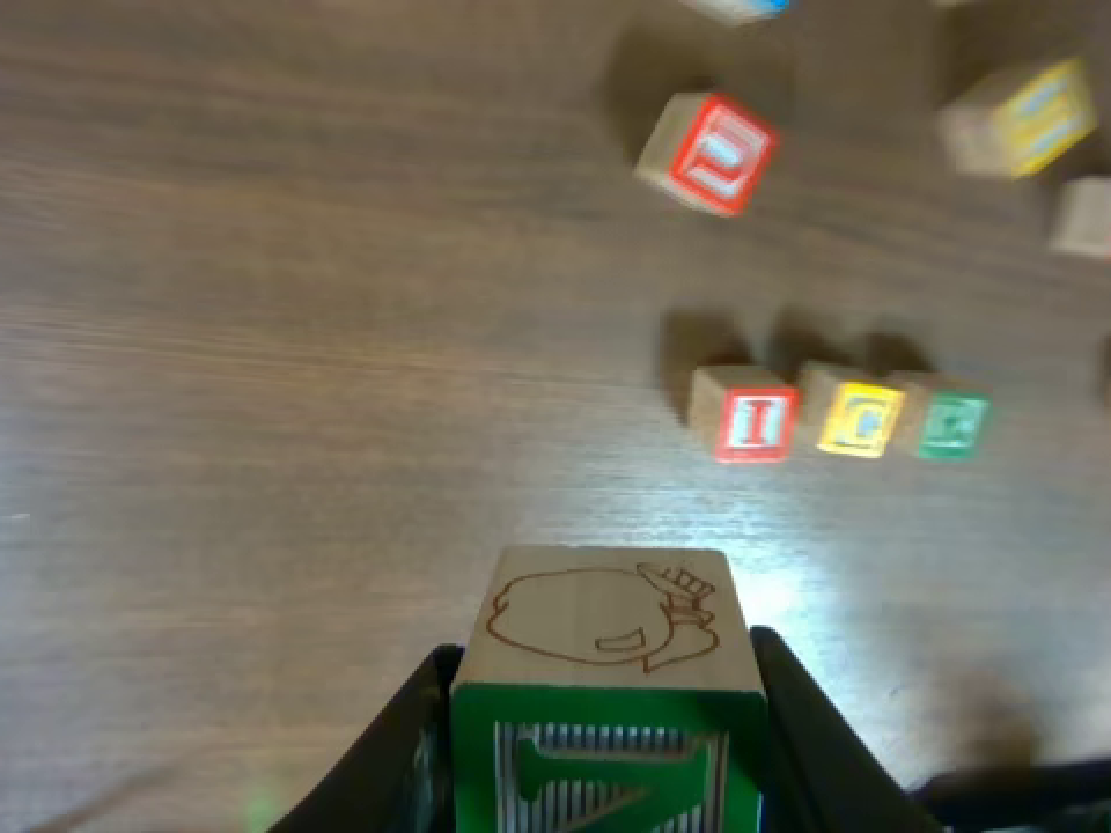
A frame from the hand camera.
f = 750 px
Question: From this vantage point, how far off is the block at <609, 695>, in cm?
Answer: Depth: 7.4 centimeters.

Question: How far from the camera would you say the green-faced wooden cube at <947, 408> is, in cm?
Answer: Estimated at 31.0 centimeters.

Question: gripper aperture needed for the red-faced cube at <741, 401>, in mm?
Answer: Best guess: 41 millimeters.

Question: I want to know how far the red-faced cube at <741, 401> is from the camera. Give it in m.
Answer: Depth: 0.281 meters.

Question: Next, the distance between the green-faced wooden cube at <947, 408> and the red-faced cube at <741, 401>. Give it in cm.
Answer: I get 9.7 centimeters.

